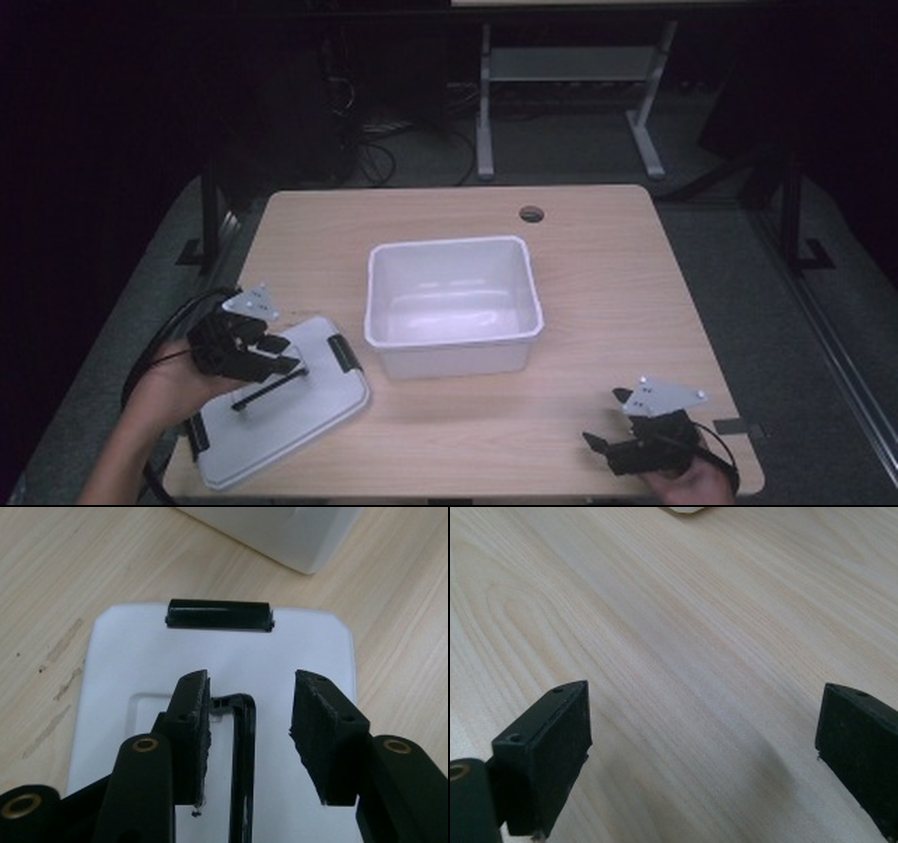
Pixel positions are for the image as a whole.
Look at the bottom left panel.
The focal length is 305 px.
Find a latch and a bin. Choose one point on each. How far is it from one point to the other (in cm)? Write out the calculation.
Latch: pixel (220, 615), depth: about 19.9 cm
Bin: pixel (291, 534), depth: about 19.4 cm
Gap in the image plane: about 6.9 cm
Depth gap = 19.9 - 19.4 = 0.5 cm
Distance = sqrt(gap in the image plane^2 + depth gap^2) = sqrt(6.9^2 + 0.5^2) = 6.9 cm
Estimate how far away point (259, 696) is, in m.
0.19
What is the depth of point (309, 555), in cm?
20.4
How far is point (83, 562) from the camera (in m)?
0.24
